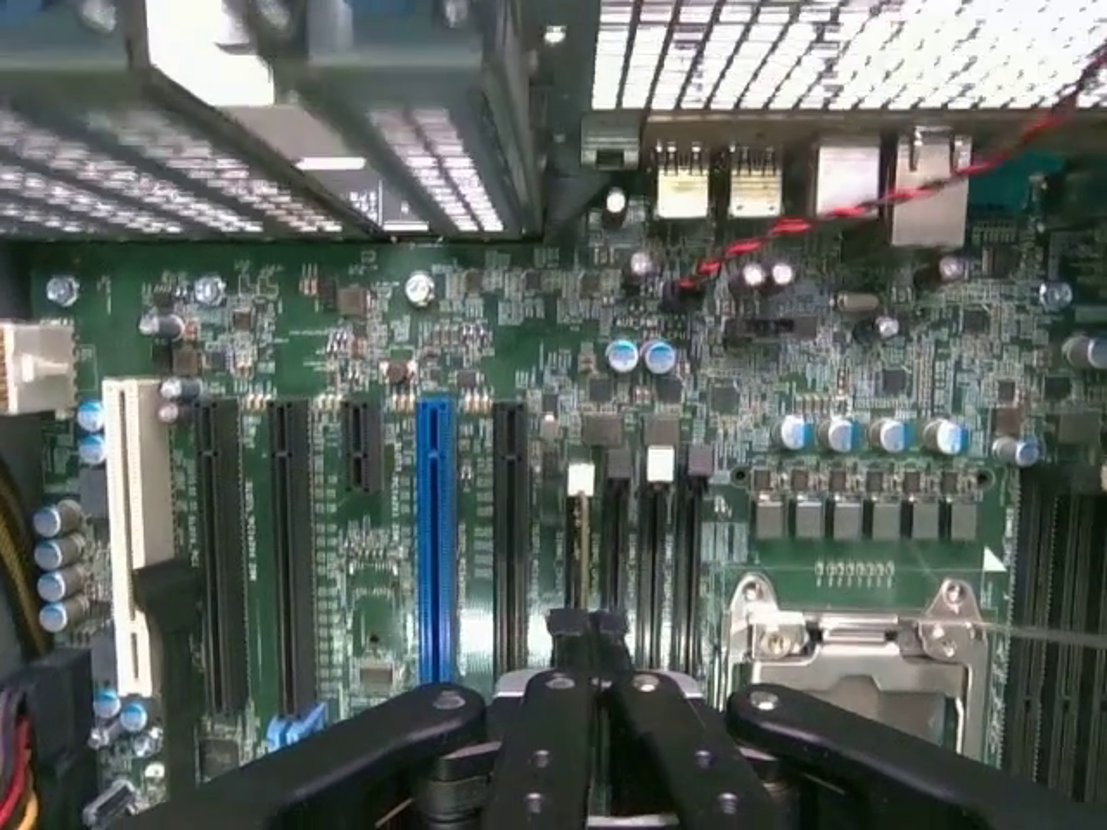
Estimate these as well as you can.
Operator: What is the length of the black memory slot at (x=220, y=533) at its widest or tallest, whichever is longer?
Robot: 0.088 meters.
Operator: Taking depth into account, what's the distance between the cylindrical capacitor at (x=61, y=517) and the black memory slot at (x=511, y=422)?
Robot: 0.130 meters.
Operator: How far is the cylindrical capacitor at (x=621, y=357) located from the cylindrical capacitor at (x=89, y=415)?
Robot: 0.146 meters.
